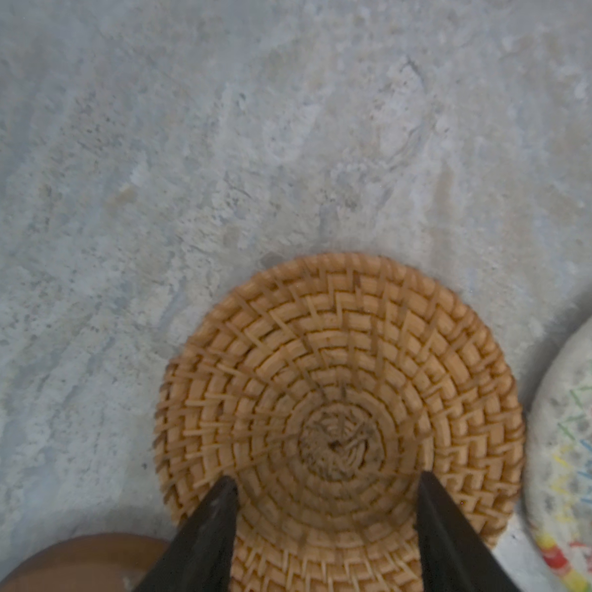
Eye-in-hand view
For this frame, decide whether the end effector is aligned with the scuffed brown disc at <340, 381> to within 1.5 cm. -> No
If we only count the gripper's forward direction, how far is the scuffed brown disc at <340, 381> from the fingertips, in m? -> 0.014 m
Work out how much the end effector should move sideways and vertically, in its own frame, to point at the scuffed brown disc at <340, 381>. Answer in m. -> Right 0.006 m / up 0.027 m
